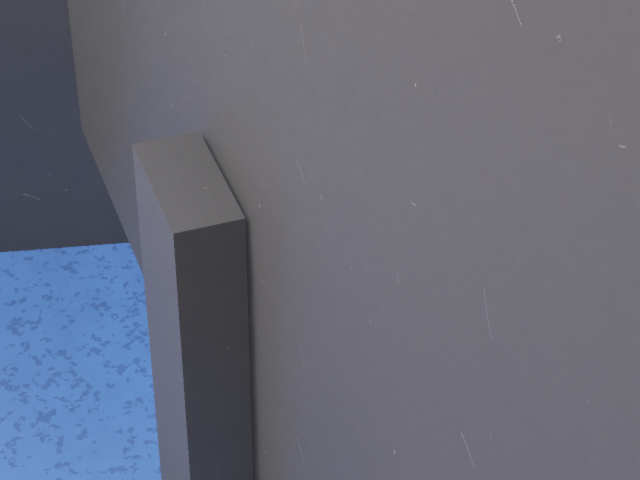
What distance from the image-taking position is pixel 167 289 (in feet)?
1.694

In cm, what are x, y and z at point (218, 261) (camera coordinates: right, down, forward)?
(-3.5, 0.7, 49.7)

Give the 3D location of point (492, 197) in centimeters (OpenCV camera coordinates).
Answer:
(3.4, -0.8, 29.0)

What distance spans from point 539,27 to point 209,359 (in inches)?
11.44

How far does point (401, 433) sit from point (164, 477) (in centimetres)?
26.3

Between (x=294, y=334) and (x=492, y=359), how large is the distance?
163mm

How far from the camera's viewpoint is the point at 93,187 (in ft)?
2.943

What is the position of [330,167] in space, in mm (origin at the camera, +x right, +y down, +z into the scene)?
(3, -19, 390)

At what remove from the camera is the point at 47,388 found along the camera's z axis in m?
0.824

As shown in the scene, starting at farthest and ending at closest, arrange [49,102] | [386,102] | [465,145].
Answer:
[49,102], [386,102], [465,145]

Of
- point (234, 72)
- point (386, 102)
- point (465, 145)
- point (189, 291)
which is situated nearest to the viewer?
point (465, 145)

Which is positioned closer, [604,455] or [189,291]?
[604,455]

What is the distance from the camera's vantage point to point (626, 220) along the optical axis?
23.9 cm

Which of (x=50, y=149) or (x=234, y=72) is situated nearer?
(x=234, y=72)

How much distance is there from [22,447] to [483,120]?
554mm

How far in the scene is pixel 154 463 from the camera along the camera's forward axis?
780 millimetres

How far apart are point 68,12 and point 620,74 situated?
62.8cm

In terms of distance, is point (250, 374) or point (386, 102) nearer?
point (386, 102)

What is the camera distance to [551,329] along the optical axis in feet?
0.906

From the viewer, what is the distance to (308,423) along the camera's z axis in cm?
47.2

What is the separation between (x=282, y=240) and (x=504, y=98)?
0.188m

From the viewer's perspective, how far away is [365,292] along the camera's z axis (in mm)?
384

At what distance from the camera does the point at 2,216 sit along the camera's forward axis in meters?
0.902
